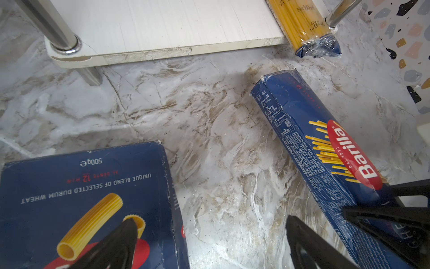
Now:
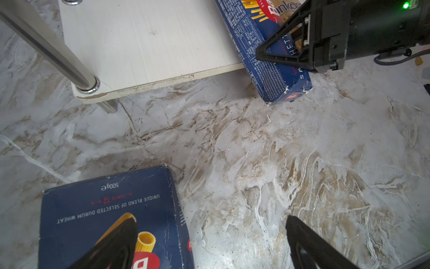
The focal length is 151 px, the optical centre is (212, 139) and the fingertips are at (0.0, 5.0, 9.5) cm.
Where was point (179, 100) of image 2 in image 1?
[173, 79]
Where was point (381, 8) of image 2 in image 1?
out of view
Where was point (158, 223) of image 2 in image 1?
[148, 205]
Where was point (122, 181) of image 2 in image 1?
[107, 157]
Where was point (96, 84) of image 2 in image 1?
[77, 44]
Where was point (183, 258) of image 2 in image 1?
[176, 245]
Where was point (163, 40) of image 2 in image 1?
[158, 5]
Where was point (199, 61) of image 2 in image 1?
[198, 34]
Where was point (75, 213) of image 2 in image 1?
[45, 192]
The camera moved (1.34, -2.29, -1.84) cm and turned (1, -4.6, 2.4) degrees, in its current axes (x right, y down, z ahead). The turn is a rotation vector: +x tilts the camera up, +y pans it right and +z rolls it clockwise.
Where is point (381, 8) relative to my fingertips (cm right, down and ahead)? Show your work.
Match in image 1: out of view, so can't triangulate
Depth ≈ 13.8 cm
Right of the camera ≈ 15.4 cm
Down from the camera ≈ -11.2 cm
From the fingertips = (right, down, depth) - fingertips = (15.4, -11.2, 13.8) - (0.0, 5.0, 9.5) = (15.4, -16.2, 4.3) cm
Would the fingertips close on that exact spot? no
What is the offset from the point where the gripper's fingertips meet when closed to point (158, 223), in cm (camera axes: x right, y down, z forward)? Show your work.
Match in image 1: (148, 205)
Lens distortion: small, but non-square pixels can throw off triangulation
Depth ≈ 17.3 cm
Right of the camera ≈ -6.2 cm
Down from the camera ≈ 8.9 cm
From the fingertips = (right, down, depth) - fingertips = (-6.2, 8.9, 17.3) - (0.0, 5.0, 9.5) = (-6.2, 3.9, 7.8) cm
Would the fingertips close on that exact spot? no
